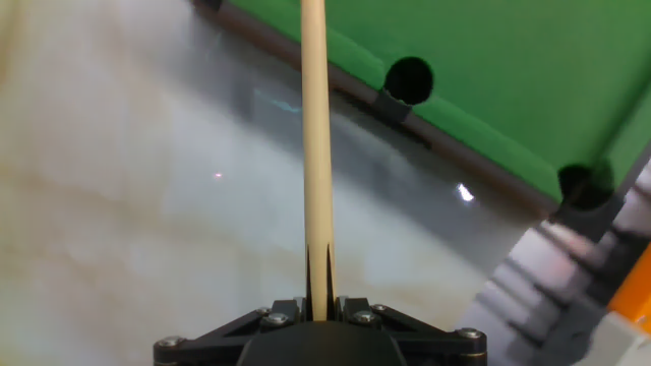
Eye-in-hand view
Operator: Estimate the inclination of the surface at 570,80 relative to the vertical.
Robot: 89°
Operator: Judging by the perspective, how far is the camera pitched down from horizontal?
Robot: 83°
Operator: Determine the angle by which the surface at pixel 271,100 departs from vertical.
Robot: 90°
